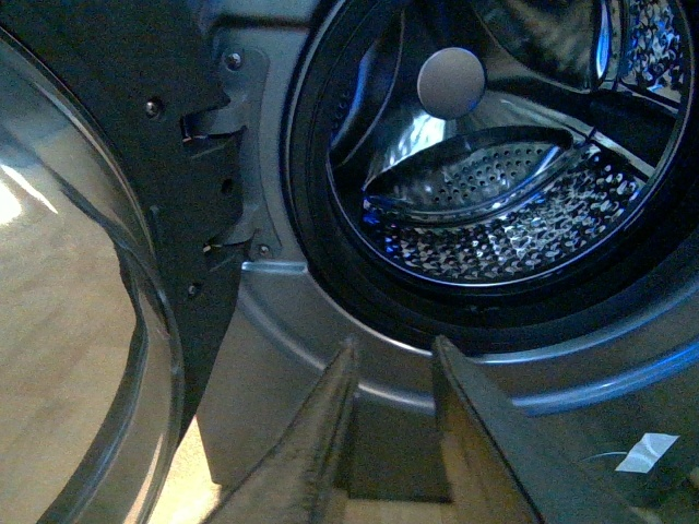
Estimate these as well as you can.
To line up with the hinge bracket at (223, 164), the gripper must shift left.
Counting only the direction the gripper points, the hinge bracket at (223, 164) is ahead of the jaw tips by 203 mm.
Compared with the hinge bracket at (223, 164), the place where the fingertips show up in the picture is lower.
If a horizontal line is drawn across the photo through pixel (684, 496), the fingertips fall above it.
